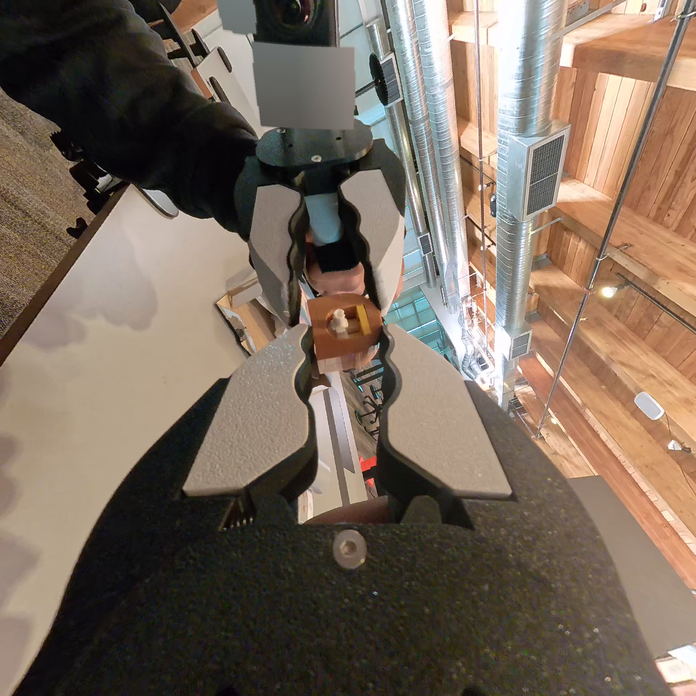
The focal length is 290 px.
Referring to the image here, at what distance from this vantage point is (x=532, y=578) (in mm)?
47

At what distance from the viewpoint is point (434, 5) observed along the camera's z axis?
3285mm

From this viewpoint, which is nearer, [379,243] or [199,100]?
[379,243]

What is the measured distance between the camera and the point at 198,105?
0.782 feet

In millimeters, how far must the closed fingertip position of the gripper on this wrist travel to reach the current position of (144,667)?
121

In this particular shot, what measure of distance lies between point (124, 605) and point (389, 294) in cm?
12.4

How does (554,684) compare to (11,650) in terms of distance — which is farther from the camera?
(11,650)

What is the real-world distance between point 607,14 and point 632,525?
11.434ft

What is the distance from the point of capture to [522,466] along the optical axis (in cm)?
6.8

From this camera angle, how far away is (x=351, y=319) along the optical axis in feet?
0.443

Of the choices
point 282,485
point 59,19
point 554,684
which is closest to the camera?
point 554,684

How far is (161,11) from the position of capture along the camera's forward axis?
132.0cm

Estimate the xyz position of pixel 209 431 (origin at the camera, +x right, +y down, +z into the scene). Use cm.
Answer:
(-3.5, 2.1, 7.5)

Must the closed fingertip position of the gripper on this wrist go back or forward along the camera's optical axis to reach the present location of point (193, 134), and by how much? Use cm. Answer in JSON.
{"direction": "forward", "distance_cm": 9.3}

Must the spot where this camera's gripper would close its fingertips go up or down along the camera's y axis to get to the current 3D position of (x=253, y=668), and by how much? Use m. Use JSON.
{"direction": "down", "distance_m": 0.051}

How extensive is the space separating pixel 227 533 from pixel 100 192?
1.729ft

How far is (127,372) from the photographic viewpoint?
27.3 cm

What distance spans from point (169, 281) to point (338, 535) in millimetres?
422

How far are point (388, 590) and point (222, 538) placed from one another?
0.094ft

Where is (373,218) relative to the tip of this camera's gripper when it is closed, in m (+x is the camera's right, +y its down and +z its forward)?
(0.014, -0.058, 0.007)

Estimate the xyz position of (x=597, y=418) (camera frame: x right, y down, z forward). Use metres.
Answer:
(3.406, 0.957, 3.985)

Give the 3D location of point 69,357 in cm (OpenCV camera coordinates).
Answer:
(-22.0, 0.8, 23.1)

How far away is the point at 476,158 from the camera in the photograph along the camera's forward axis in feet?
15.375

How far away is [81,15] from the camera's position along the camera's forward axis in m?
0.203

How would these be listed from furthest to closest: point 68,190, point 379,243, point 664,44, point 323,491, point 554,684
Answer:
point 664,44
point 68,190
point 323,491
point 379,243
point 554,684

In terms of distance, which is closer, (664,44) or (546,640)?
(546,640)

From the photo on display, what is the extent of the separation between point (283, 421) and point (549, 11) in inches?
117.01
